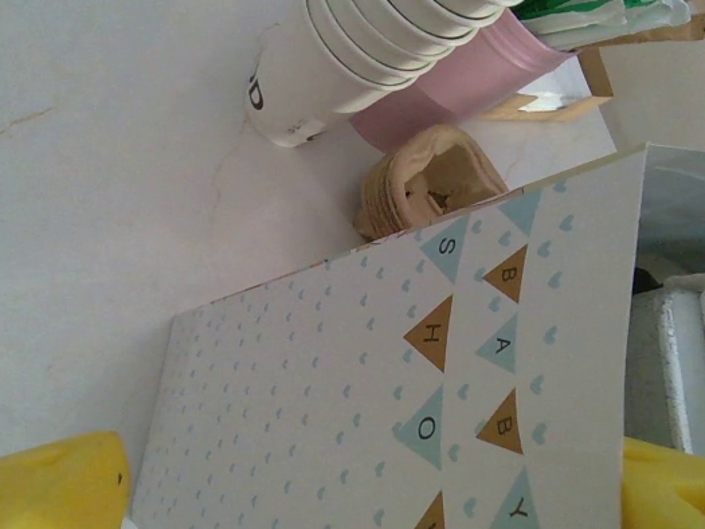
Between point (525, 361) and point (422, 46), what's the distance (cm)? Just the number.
21.6
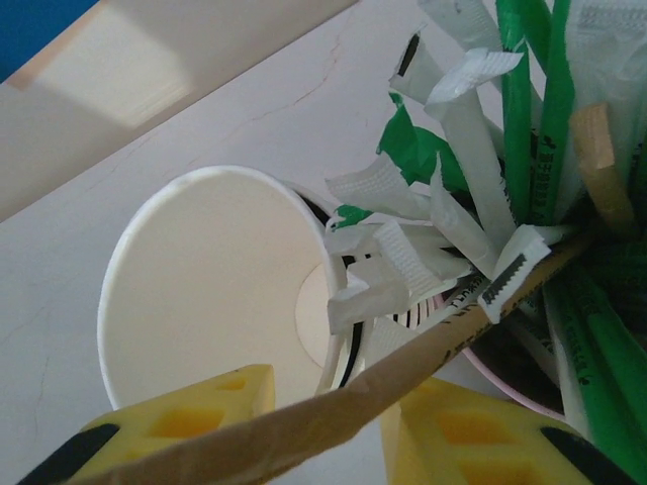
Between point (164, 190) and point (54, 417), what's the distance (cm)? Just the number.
46.3
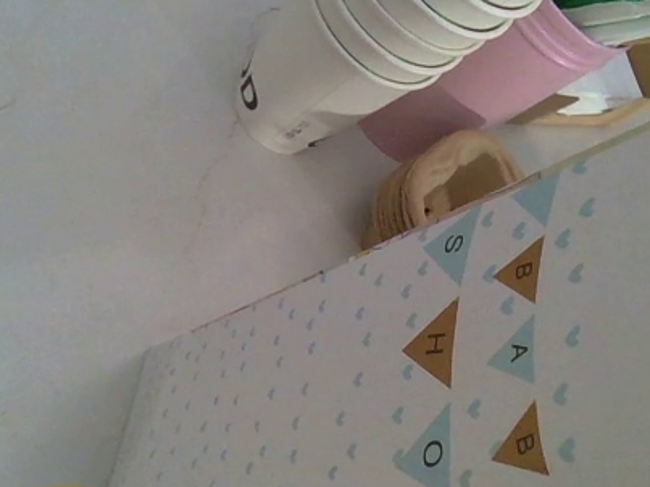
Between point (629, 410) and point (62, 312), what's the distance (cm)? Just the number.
27.5
